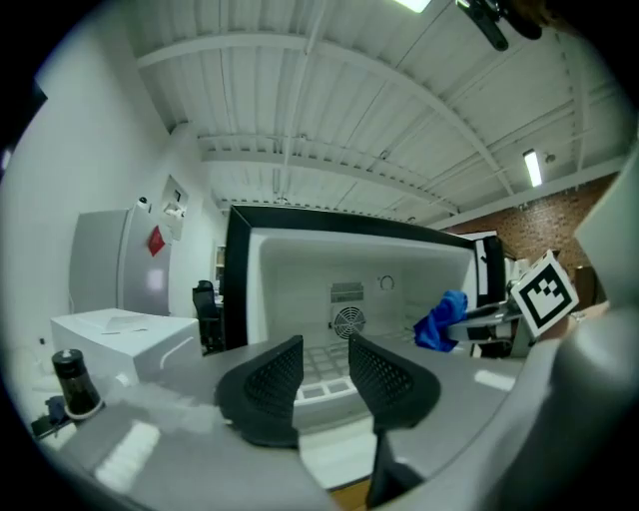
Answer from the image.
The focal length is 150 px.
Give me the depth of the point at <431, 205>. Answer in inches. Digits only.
114.6

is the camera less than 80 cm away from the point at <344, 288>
yes

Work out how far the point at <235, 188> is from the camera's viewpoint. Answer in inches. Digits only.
101.6

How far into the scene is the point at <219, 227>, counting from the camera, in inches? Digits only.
117.8

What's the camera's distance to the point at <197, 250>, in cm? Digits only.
193.9

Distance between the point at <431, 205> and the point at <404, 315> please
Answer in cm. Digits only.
362.8

